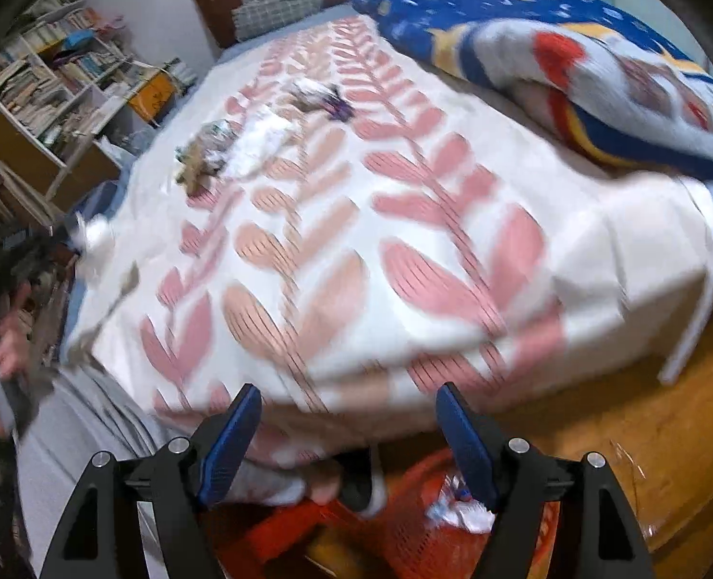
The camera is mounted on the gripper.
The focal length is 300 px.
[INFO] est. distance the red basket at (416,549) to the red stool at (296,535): 207 mm
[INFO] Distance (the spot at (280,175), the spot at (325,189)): 83 mm
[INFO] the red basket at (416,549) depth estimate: 347 mm
